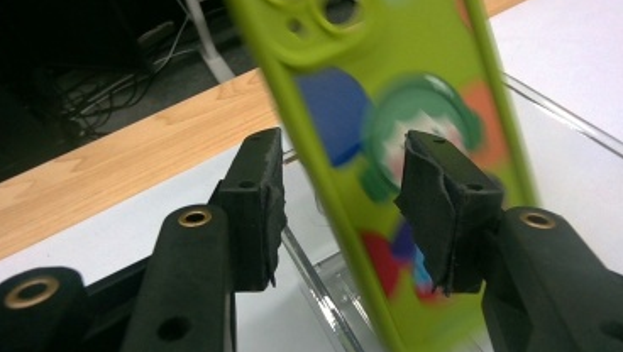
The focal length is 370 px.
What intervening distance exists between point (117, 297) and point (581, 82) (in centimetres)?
27.8

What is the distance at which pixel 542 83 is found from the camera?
0.770 feet

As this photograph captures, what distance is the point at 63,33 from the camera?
4.349ft

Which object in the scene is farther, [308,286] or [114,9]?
[114,9]

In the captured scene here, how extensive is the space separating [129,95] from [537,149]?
5.314 ft

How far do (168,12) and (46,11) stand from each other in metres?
0.447

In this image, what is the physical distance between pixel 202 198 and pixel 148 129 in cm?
11.3

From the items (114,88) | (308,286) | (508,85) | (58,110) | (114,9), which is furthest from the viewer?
(114,88)

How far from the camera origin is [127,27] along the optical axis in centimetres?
131.8

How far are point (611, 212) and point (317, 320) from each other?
0.148 meters

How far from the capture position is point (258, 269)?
84 millimetres

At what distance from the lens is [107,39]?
4.409 ft

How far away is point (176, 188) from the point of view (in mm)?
221

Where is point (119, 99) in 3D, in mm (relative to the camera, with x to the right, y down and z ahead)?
(-788, -316, 1516)

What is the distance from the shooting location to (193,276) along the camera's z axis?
0.061m

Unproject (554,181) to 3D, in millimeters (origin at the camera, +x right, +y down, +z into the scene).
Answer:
(125, 3, 185)

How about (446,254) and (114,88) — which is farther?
(114,88)

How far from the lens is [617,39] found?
10.03 inches

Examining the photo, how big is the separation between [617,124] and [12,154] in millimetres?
1376

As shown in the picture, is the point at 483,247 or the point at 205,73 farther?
the point at 205,73

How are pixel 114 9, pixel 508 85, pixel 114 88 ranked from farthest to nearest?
pixel 114 88
pixel 114 9
pixel 508 85

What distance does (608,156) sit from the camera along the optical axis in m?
0.191

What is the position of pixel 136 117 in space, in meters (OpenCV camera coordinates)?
(-0.675, -0.225, 1.424)
